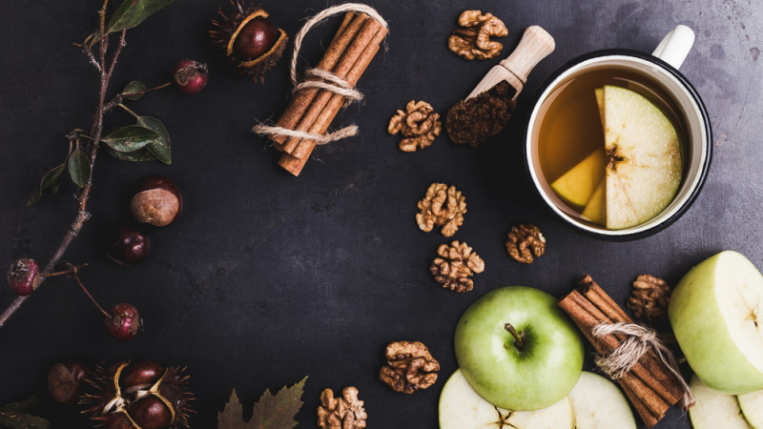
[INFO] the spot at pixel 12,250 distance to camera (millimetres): 368
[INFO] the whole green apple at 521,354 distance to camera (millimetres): 361
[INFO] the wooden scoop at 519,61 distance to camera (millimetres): 375
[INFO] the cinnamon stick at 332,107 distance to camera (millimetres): 368
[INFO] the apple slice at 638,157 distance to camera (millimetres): 334
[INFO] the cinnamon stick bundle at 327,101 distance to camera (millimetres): 367
